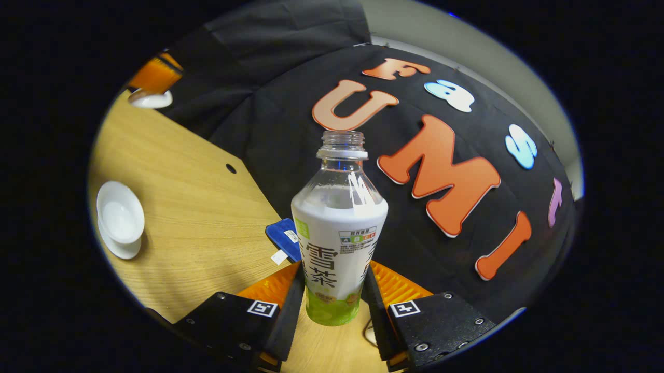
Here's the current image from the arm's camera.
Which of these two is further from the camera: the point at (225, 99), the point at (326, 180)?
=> The point at (225, 99)
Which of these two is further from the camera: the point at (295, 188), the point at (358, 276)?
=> The point at (295, 188)
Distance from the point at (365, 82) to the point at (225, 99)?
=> 73.1 cm
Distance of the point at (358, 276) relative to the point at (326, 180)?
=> 7.8 cm
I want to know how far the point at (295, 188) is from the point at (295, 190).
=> 0.7 cm
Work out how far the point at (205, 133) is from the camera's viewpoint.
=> 68.3 cm
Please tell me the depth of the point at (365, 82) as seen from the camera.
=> 63.4 cm
